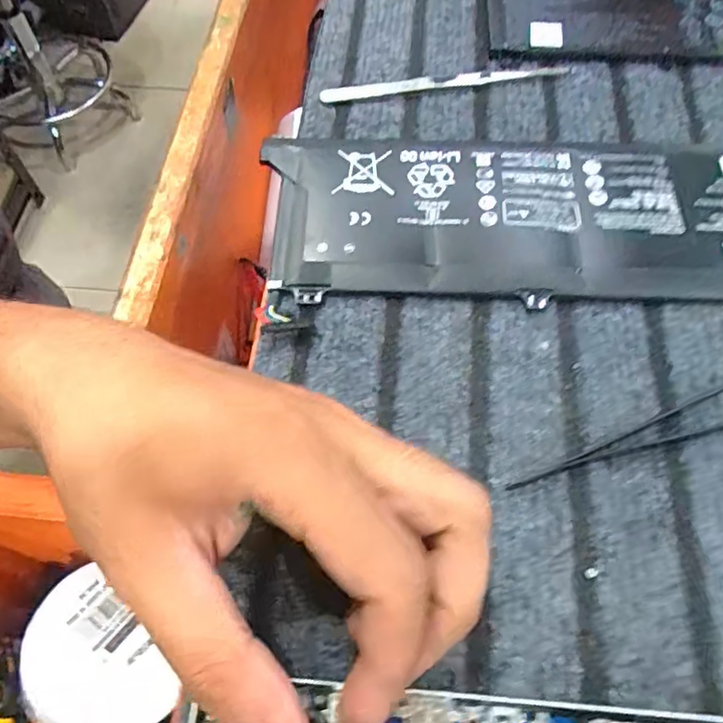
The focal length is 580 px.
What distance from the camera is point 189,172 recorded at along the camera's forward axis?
0.286 meters

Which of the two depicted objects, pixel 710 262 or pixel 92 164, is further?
pixel 92 164

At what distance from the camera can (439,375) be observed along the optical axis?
0.233 metres

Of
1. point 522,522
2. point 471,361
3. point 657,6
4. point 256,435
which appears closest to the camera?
point 256,435

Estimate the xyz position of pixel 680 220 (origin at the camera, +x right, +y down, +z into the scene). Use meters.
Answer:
(0.141, -0.062, 0.262)

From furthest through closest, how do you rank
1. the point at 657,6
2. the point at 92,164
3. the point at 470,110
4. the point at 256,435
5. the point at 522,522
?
1. the point at 92,164
2. the point at 657,6
3. the point at 470,110
4. the point at 522,522
5. the point at 256,435

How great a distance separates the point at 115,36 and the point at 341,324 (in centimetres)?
178.0

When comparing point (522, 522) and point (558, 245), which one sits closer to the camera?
point (522, 522)

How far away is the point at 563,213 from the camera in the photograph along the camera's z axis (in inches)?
10.40

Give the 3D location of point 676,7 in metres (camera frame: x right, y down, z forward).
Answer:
(0.178, -0.200, 0.335)

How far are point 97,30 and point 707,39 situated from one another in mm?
1777

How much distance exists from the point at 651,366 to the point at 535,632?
11.4 centimetres

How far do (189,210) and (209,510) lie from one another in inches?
7.51

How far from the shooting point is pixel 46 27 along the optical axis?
5.255 ft

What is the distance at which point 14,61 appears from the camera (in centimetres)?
134.9

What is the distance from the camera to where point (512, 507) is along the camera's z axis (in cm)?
20.8

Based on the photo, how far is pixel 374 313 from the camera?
24.6cm

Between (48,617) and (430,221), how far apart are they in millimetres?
248

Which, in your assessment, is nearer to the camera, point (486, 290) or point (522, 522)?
point (522, 522)

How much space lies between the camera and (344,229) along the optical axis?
258 millimetres

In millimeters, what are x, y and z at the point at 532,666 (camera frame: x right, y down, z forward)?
(54, 96, 185)

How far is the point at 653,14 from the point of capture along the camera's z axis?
13.11 inches
